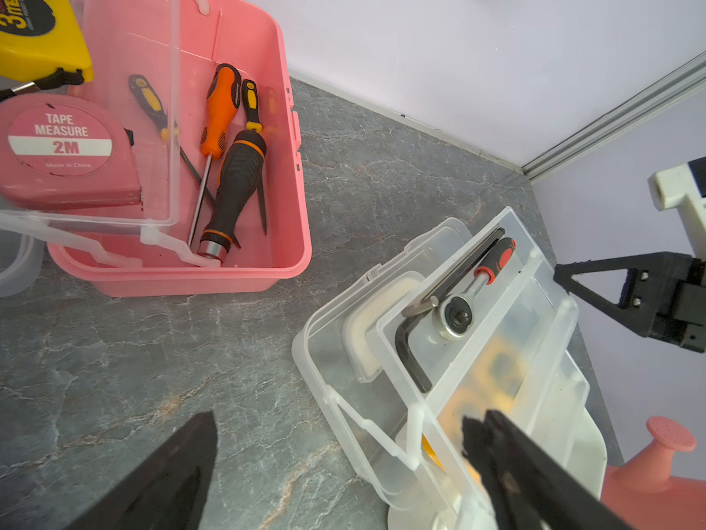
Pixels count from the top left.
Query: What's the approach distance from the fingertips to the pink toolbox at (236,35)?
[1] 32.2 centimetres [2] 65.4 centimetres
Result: [1]
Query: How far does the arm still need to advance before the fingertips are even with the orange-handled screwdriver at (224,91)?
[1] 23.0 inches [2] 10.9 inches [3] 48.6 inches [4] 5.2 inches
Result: [2]
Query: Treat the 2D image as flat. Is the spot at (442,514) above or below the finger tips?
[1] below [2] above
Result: [1]
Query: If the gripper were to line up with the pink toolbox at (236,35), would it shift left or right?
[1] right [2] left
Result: [2]
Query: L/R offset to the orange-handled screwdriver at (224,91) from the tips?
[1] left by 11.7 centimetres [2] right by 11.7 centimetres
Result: [1]
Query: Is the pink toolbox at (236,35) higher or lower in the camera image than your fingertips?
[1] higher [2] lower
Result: [1]
